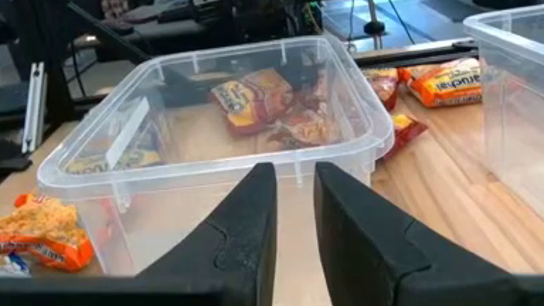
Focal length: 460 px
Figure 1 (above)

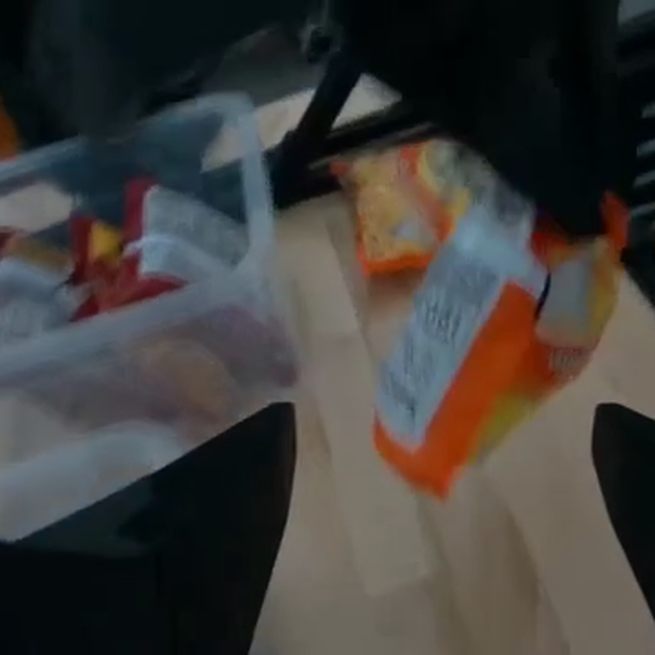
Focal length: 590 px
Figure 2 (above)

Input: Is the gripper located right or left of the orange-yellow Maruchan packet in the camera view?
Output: left
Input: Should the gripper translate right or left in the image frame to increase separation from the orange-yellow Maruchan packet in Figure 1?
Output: right
